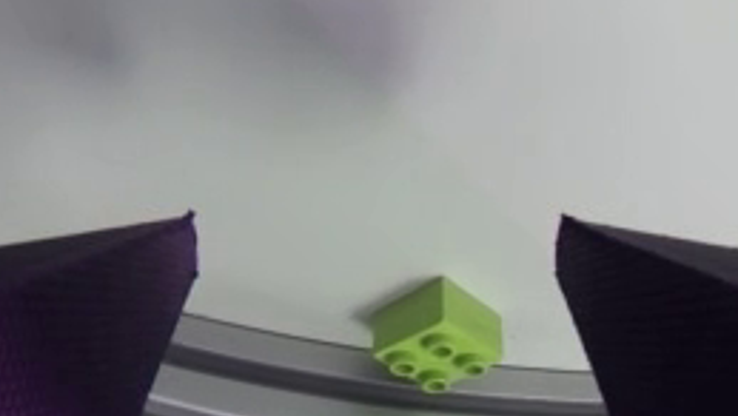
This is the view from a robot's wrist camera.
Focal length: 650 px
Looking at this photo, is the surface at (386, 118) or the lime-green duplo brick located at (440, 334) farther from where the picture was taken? The lime-green duplo brick located at (440, 334)
